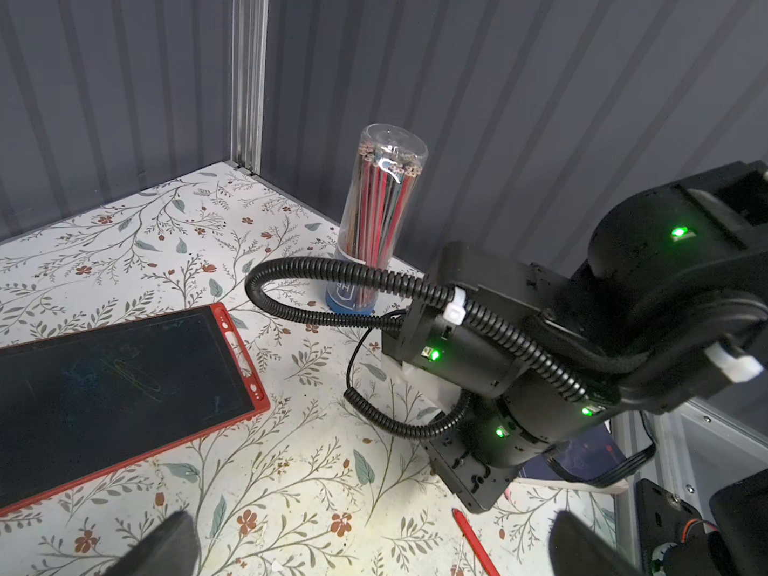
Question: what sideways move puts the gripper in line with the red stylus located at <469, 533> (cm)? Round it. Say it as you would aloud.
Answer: Right nine centimetres

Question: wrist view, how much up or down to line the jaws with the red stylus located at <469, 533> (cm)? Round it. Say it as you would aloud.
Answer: Down twenty-one centimetres

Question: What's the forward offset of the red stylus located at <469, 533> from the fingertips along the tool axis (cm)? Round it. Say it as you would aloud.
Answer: Fifteen centimetres

